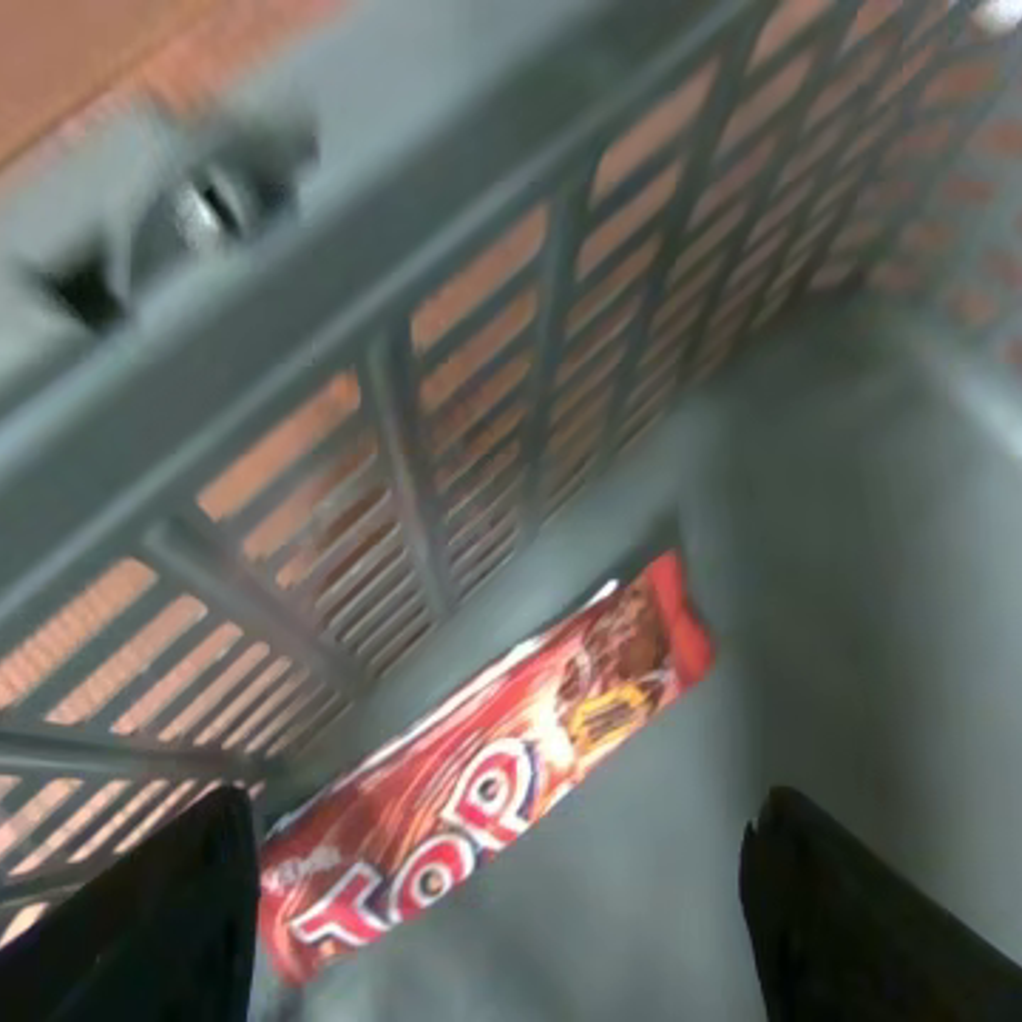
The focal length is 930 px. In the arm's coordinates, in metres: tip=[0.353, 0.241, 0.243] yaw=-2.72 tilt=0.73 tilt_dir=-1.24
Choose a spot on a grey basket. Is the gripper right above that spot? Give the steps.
Grey basket: pixel (895, 288)
Going straight down, the gripper lands at: (443, 790)
Offset right in the image ≈ 0.164 m
Offset up in the image ≈ 0.181 m
Image right, in the arm's axes = (cos(yaw), sin(yaw)) = (cos(-2.72), sin(-2.72)) = (-0.912, -0.409)
Image up, in the arm's axes = (-sin(yaw), cos(yaw)) = (0.409, -0.912)
Move = offset right · image right + offset up · image up = 0.164 · (-0.912, -0.409) + 0.181 · (0.409, -0.912) = (-0.076, -0.232) m
Target = tip + move = (0.353, 0.241) + (-0.076, -0.232) = (0.277, 0.009) m
Distance to move = √((-0.076)² + (-0.232)²) = 0.244 m
Lined up (within 0.02 m)? 0.244 ≥ 0.02, so no
